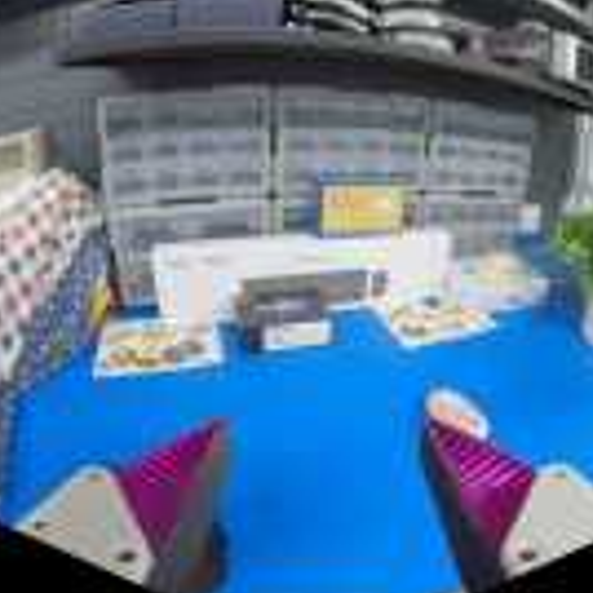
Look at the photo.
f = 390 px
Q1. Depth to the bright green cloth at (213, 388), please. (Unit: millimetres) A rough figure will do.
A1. not in frame

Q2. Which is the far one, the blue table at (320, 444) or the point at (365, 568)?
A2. the blue table at (320, 444)

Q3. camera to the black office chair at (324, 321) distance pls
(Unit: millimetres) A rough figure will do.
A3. black office chair not found

